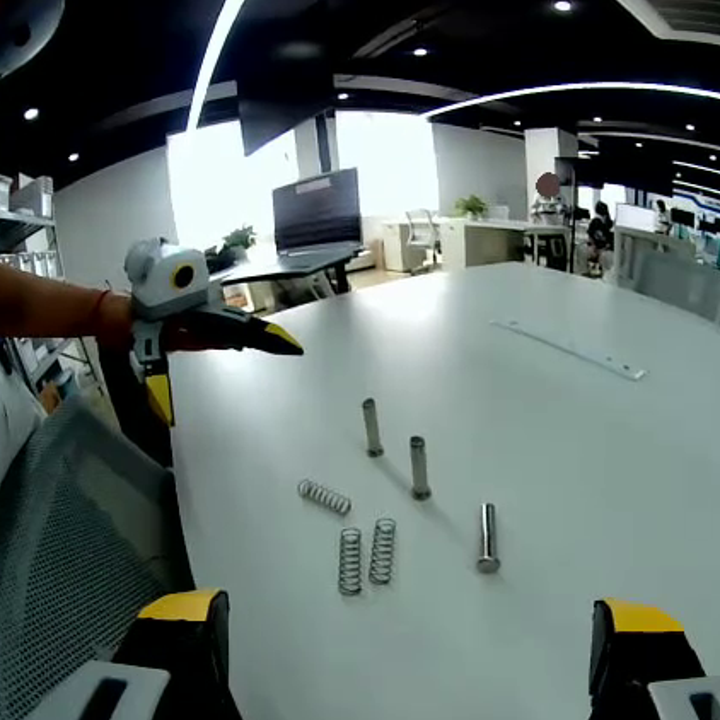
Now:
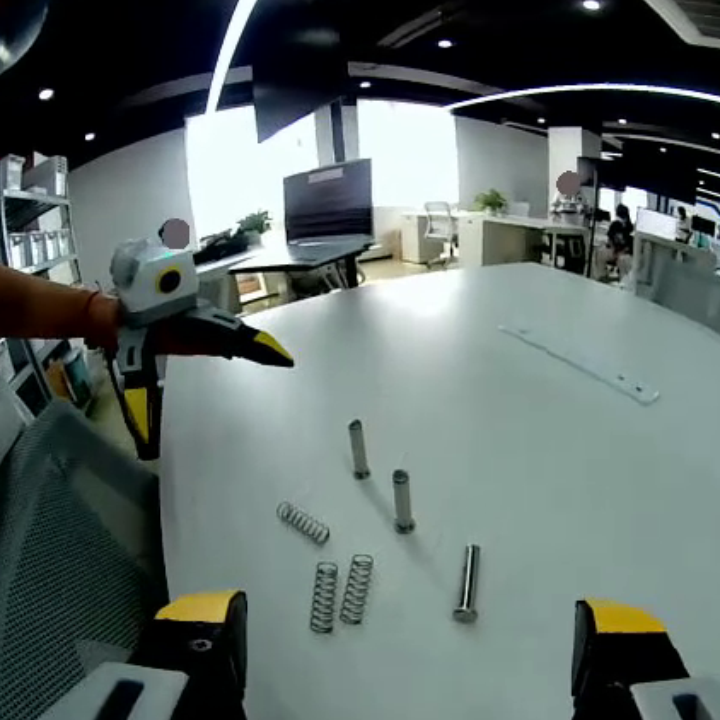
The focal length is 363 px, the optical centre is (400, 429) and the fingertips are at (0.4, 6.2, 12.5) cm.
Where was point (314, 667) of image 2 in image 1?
[344, 628]
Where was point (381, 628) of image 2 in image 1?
[407, 586]
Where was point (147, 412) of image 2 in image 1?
[169, 396]
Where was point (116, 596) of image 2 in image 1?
[134, 581]
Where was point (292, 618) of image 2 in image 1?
[319, 583]
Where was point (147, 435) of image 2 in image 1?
[170, 418]
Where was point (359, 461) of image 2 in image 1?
[372, 439]
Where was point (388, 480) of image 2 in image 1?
[404, 448]
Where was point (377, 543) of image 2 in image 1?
[397, 510]
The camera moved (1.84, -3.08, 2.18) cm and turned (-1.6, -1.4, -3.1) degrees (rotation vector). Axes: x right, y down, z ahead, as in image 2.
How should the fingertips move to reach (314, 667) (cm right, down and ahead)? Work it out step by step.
In image 1: (344, 628)
Lens distortion: too large to triangulate
Estimated depth: about 19.2 cm
Right of the camera: about -5.5 cm
Down from the camera: about 15.3 cm
Offset = (right, down, depth) - fingertips = (-5.5, 15.3, 19.2) - (0.4, 6.2, 12.5) = (-5.9, 9.1, 6.7) cm
Between the fingers? no
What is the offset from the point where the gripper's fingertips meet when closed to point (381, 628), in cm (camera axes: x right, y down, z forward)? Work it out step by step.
In image 1: (407, 586)
Lens distortion: too large to triangulate
Estimated depth: about 21.6 cm
Right of the camera: about -1.3 cm
Down from the camera: about 13.3 cm
Offset = (right, down, depth) - fingertips = (-1.3, 13.3, 21.6) - (0.4, 6.2, 12.5) = (-1.7, 7.1, 9.1) cm
Between the fingers? no
